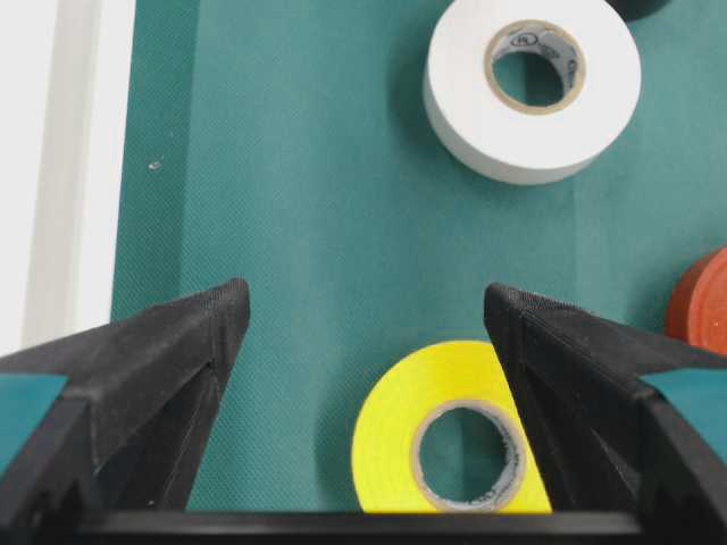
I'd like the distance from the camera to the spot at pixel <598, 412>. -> about 0.096 meters
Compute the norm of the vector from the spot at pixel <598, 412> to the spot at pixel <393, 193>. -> about 0.175 meters
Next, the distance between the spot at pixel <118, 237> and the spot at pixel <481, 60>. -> about 0.143 meters
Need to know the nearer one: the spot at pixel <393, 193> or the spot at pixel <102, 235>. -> the spot at pixel <102, 235>
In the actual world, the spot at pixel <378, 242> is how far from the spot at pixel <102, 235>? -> about 0.095 meters
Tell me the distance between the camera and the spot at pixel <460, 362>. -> about 0.236 meters
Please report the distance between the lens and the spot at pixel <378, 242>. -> about 0.259 meters
